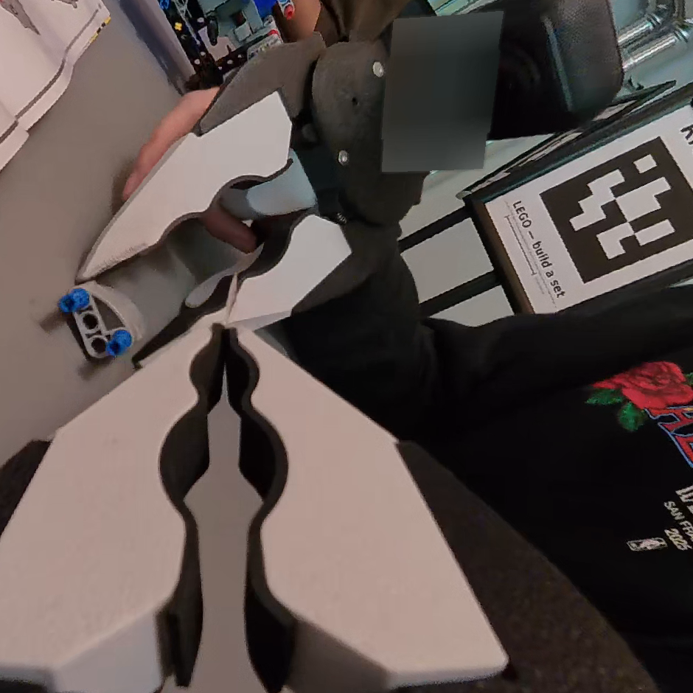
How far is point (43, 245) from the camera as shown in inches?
7.12

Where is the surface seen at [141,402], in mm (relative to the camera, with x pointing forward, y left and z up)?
(100, 37, -10)

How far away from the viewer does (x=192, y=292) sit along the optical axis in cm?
26.1

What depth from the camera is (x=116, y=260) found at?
18.9 centimetres

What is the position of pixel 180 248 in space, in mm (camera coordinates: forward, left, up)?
(287, 85, 49)

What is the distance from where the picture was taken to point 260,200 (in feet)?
0.867

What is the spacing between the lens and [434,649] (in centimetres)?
6.7

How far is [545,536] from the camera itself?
0.362 m

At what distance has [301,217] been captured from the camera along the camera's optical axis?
0.241 meters

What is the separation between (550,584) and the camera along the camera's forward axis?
0.079 meters

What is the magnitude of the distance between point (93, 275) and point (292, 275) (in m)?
0.079

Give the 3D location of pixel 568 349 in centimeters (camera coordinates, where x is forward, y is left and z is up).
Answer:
(45.4, -14.5, -0.4)

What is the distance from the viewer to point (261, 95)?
223 millimetres
